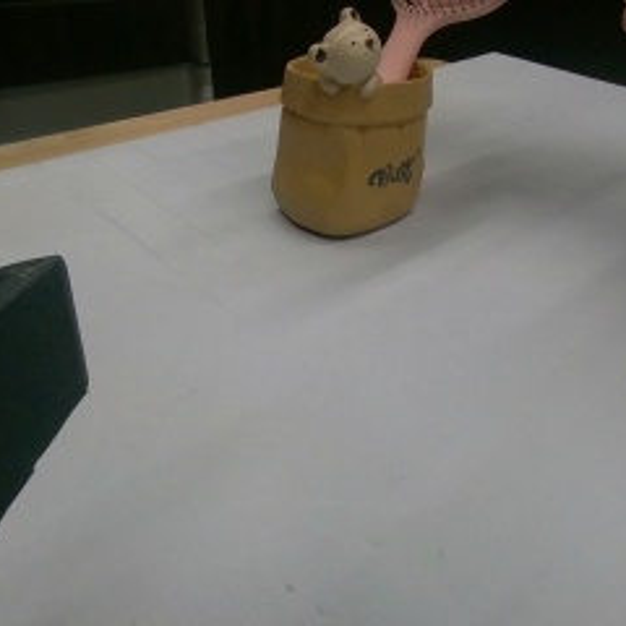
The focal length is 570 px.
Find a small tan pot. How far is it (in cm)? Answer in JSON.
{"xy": [348, 170], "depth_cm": 27.4}
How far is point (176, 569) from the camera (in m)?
0.150
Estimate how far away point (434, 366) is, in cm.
22.2
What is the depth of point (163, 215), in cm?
30.9
